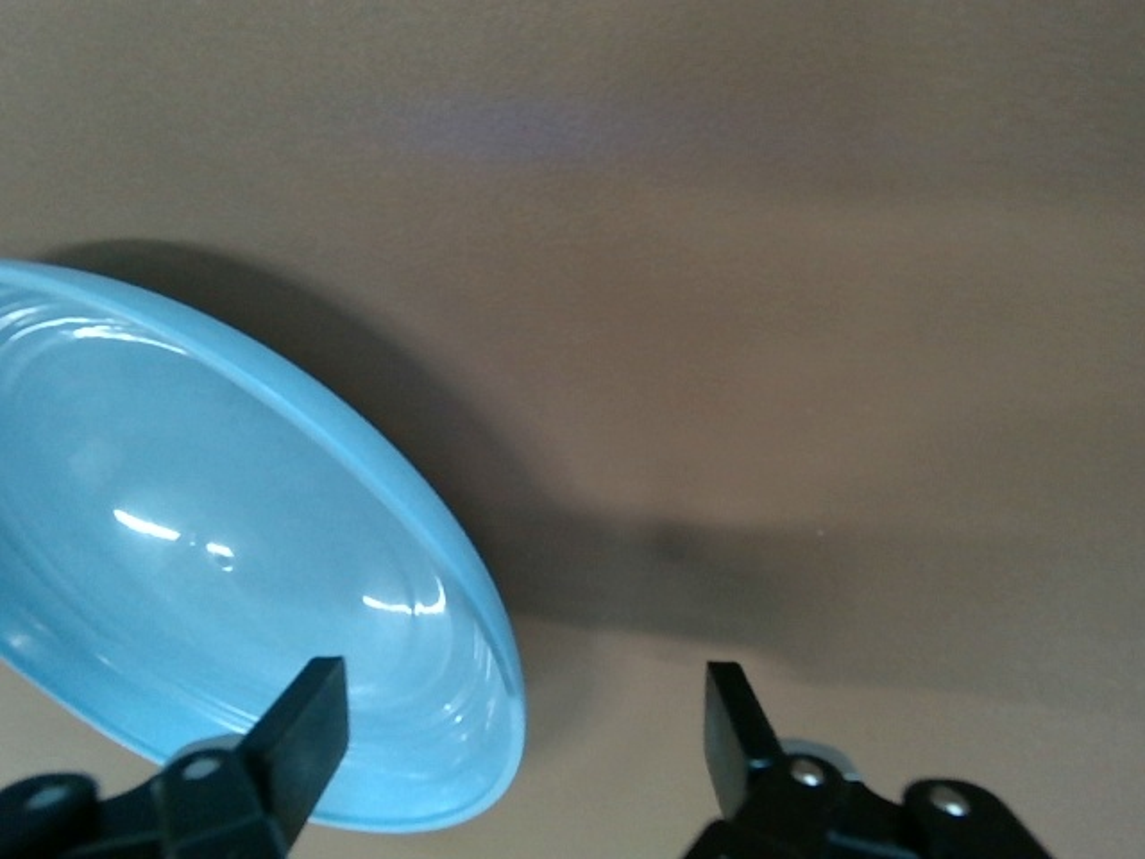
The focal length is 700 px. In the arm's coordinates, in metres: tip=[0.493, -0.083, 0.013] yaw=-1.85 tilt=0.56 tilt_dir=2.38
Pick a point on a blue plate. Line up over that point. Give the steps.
Blue plate: at (212, 528)
Spot straight below the gripper: (531, 684)
Offset right in the picture ≈ -0.094 m
Offset up in the picture ≈ 0.017 m
Picture right, in the arm's axes = (cos(yaw), sin(yaw)) = (cos(-1.85), sin(-1.85)) = (-0.276, -0.961)
Picture up, in the arm's axes = (-sin(yaw), cos(yaw)) = (0.961, -0.276)
Move = offset right × picture right + offset up × picture up = -0.094 × (-0.276, -0.961) + 0.017 × (0.961, -0.276) = (0.042, 0.086) m
Target = tip + move = (0.493, -0.083) + (0.042, 0.086) = (0.535, 0.003) m
Distance to move = √(0.042² + 0.086²) = 0.096 m
Already lined up (within 0.02 m)? 0.096 ≥ 0.02, so no
